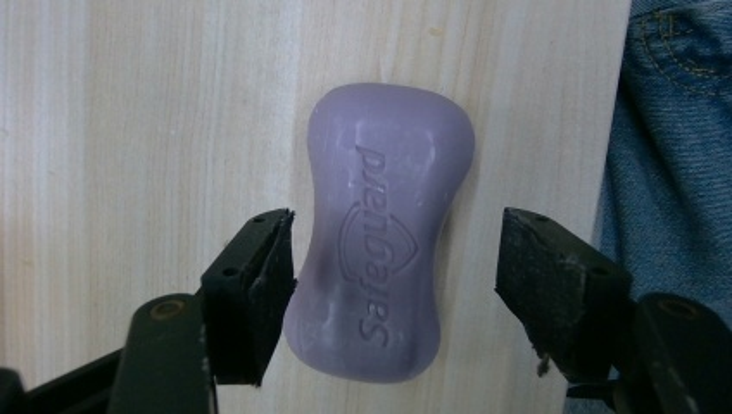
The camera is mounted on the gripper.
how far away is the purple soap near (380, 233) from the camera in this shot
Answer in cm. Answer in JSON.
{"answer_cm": 11.1}

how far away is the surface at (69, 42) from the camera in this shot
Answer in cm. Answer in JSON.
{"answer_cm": 14.0}

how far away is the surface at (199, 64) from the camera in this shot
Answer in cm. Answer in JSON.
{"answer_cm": 13.7}

